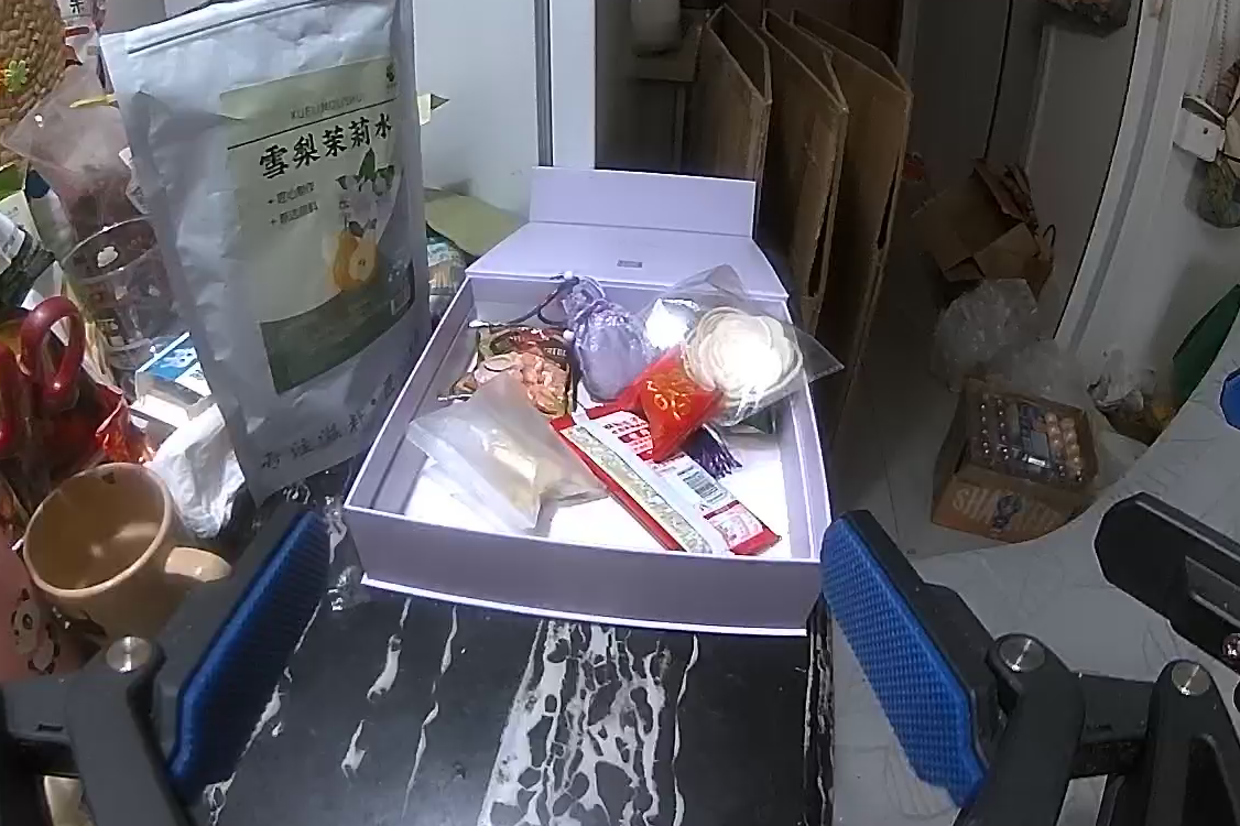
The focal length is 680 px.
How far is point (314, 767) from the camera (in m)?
0.23
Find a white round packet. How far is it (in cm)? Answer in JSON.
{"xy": [743, 351], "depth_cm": 38.4}
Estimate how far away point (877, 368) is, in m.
1.65
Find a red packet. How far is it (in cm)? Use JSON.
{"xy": [672, 401], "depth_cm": 37.6}
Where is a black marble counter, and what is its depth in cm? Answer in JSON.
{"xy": [529, 792], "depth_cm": 22.8}
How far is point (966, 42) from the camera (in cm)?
234.8
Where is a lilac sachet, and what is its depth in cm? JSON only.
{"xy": [613, 346], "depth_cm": 42.3}
